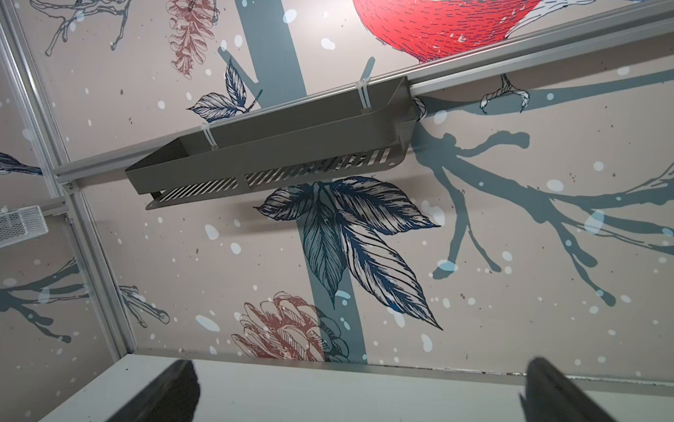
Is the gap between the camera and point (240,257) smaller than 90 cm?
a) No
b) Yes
b
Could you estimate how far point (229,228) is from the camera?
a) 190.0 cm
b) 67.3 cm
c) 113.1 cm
b
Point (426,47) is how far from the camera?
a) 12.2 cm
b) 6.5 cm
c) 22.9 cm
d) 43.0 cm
d
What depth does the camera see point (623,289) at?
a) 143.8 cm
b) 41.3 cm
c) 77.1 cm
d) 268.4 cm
b
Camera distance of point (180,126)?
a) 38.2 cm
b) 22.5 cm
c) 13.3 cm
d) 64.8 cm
d
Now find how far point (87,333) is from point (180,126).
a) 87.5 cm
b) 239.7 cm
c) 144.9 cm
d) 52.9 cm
d
